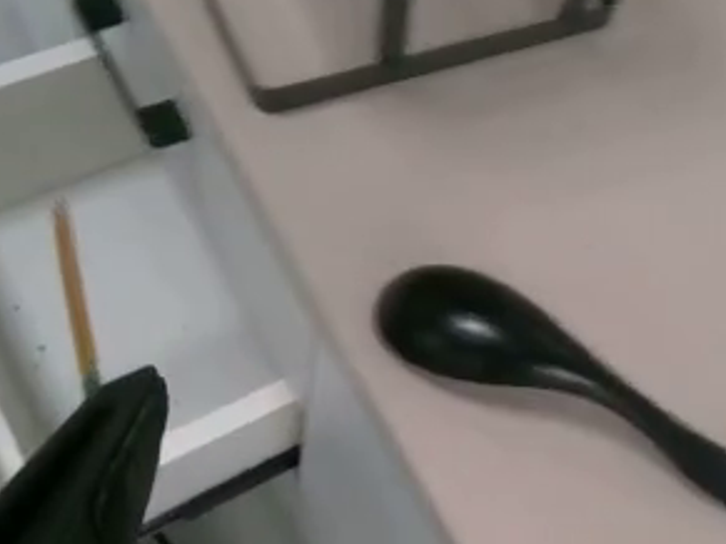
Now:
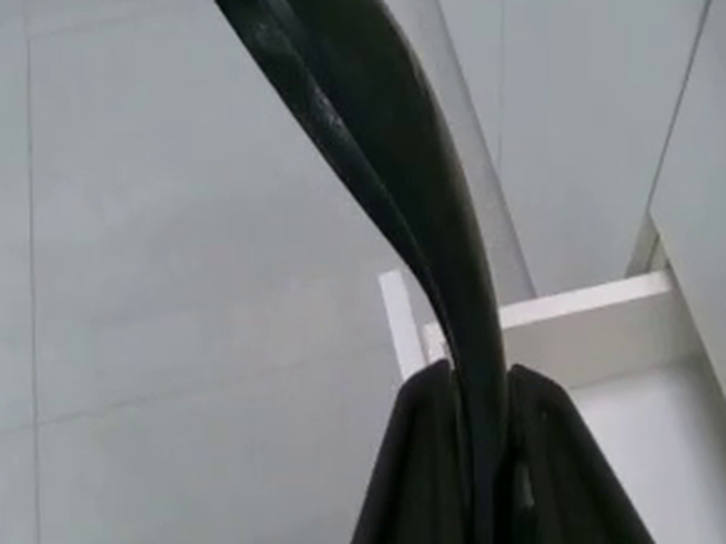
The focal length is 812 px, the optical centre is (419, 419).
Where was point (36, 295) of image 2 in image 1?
out of view
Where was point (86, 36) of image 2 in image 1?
out of view
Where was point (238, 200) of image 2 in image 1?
out of view
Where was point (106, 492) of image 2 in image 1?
out of view
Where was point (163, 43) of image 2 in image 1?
out of view
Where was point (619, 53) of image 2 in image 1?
out of view
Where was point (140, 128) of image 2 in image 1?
out of view
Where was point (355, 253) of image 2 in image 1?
out of view
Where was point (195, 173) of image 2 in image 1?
out of view
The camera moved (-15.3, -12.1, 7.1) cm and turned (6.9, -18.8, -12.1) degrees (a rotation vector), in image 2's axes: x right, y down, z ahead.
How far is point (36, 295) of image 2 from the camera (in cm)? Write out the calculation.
Match in image 1: out of view, so can't triangulate
Estimated depth ≈ 126.6 cm
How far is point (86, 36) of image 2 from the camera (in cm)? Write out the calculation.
Match in image 1: out of view, so can't triangulate
Estimated depth ≈ 145.1 cm
